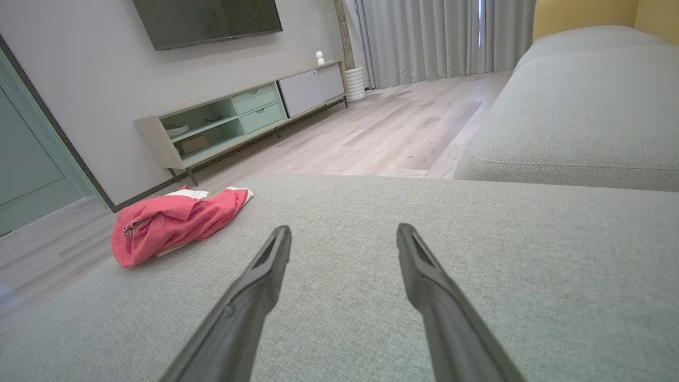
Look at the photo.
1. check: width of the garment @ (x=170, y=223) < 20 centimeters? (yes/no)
Yes
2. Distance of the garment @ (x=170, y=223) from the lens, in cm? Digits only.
31.5
